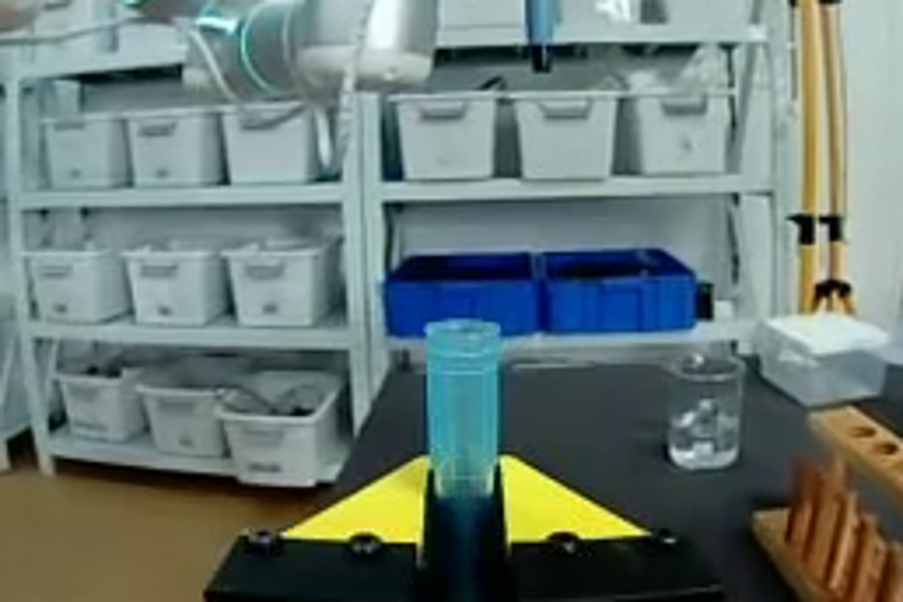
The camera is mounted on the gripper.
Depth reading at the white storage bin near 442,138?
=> around 195.9 centimeters
